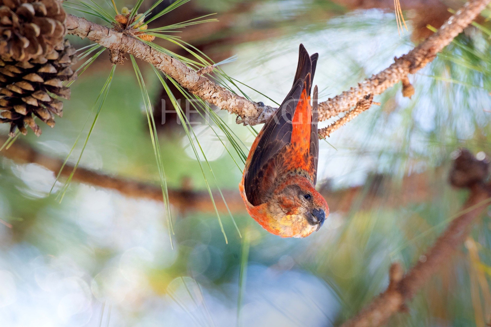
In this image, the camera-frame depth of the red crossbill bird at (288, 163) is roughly 304mm.
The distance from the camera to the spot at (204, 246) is 426mm.
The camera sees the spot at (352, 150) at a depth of 337mm.
